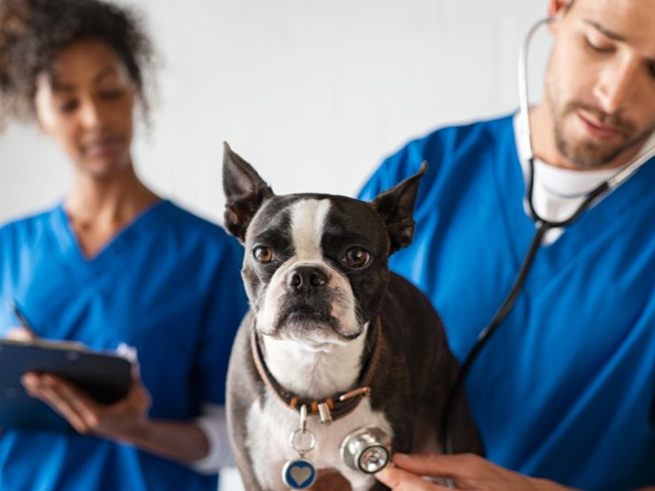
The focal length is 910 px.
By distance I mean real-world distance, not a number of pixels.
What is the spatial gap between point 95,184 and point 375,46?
693mm

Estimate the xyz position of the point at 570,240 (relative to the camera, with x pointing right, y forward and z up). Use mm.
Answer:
(316, 1188, 6)

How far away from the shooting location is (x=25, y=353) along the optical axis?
1.30 meters

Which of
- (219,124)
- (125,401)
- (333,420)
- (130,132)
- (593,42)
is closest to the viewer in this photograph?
(333,420)

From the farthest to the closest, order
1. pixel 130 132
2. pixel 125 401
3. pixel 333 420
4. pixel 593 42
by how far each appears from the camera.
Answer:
pixel 130 132, pixel 125 401, pixel 593 42, pixel 333 420

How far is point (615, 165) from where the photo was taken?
1214 mm

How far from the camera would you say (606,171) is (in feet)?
3.94

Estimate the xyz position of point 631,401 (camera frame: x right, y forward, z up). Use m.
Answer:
(0.38, 1.13, -0.19)

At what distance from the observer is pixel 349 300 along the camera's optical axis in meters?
0.70

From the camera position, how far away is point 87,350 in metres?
1.28

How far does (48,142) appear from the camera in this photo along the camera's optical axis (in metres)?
2.42

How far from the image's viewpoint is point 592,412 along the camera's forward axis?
1.14m

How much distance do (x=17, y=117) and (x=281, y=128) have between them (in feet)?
1.89

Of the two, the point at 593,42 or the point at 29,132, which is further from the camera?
the point at 29,132

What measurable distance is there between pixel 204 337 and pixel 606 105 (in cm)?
77

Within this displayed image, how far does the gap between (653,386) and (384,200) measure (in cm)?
58

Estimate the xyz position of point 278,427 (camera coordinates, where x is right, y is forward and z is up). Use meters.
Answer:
(-0.04, 0.78, -0.16)

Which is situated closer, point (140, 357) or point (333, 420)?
point (333, 420)

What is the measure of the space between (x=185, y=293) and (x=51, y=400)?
0.29 m

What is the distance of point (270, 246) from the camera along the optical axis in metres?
0.71

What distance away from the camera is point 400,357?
810mm

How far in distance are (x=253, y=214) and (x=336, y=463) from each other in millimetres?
229
